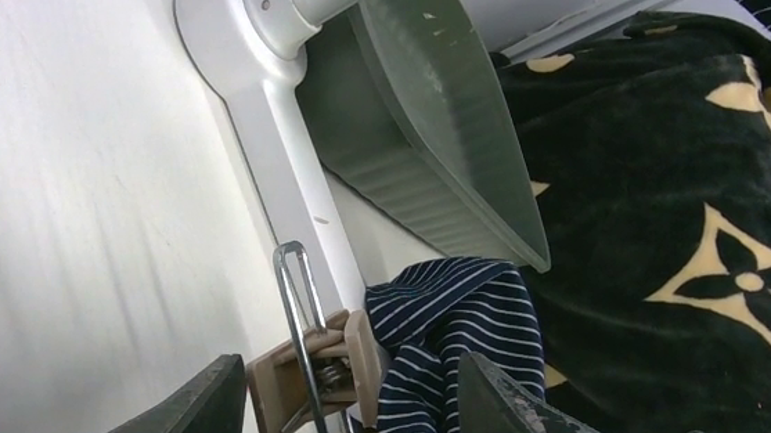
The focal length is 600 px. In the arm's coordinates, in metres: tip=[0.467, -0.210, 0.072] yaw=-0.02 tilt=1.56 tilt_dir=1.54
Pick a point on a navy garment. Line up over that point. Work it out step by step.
Navy garment: at (454, 309)
Where the gripper would land: (351, 364)
Gap right in the image ≈ 0.097 m
Gap up in the image ≈ 0.082 m
Image right, in the arm's axes = (cos(yaw), sin(yaw)) = (cos(-0.02), sin(-0.02)) = (1.000, -0.020)
Image up, in the arm's axes = (-sin(yaw), cos(yaw)) = (0.020, 1.000)
Move = gap right · image right + gap up · image up = 0.097 · (1.000, -0.020) + 0.082 · (0.020, 1.000) = (0.099, 0.080) m
Goal = tip + move = (0.467, -0.210) + (0.099, 0.080) = (0.566, -0.130) m
Length of the move = √(0.099² + 0.080²) = 0.127 m
Lined up to begin with (within 0.02 m)? 0.127 ≥ 0.02, so no
